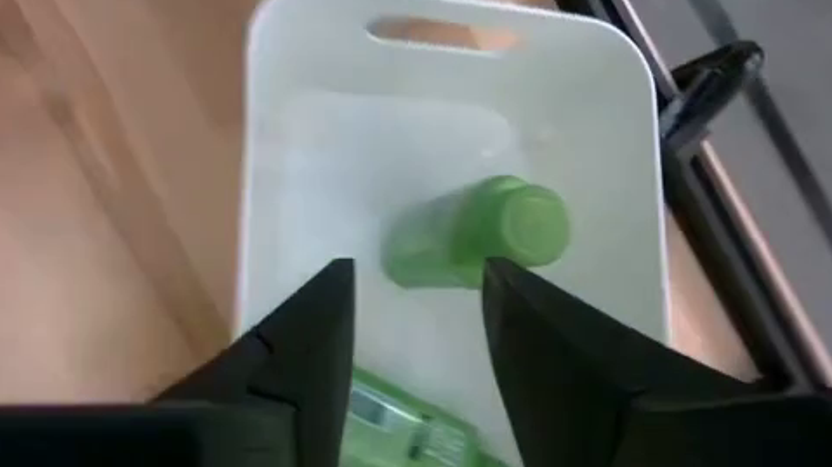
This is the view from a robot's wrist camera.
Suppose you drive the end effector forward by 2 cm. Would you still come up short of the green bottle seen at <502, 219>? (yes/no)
Yes
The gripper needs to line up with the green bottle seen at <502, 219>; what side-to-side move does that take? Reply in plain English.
The arm's lateral step to align the jaws with the green bottle seen at <502, 219> is 0.9 in to the right.
